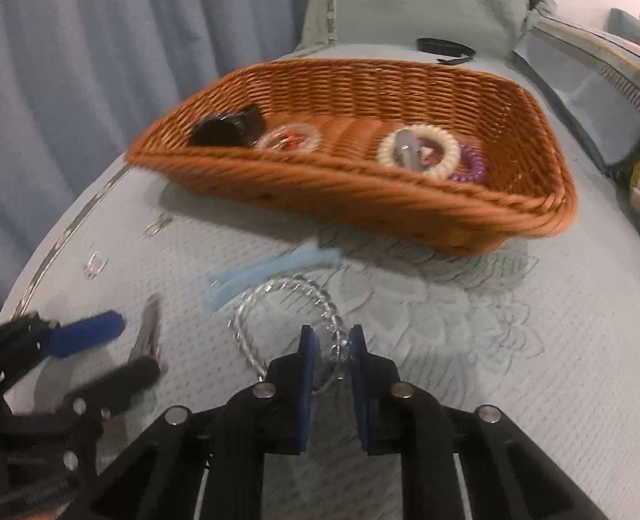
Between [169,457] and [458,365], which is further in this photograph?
[458,365]

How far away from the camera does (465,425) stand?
0.06 metres

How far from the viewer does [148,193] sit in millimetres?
244

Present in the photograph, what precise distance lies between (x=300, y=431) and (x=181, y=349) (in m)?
0.10

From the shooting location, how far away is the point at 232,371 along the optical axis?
0.12m

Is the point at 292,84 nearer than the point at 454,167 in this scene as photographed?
No

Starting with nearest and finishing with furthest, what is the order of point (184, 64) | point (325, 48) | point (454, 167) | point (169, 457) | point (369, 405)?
point (169, 457) < point (369, 405) < point (454, 167) < point (184, 64) < point (325, 48)

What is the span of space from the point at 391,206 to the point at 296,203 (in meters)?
0.07

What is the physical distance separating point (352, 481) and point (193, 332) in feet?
0.35

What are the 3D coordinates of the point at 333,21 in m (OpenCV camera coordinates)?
(0.034, -0.837, 0.744)

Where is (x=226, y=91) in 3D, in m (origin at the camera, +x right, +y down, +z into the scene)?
(-0.097, -0.173, 0.247)

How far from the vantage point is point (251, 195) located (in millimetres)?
177

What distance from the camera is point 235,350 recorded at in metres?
0.13

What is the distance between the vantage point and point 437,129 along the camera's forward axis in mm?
163

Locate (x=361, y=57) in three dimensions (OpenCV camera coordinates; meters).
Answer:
(0.091, -0.476, 0.545)

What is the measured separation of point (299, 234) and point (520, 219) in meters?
0.12

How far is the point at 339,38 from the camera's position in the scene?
778 millimetres

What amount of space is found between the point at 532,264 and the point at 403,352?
101 millimetres

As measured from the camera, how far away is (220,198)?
21.0 cm

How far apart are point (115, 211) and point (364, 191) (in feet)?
0.88

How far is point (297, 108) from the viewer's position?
0.27 m

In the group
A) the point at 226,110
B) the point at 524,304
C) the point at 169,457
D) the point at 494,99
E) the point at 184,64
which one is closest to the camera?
the point at 169,457

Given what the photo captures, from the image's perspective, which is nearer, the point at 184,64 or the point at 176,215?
the point at 176,215
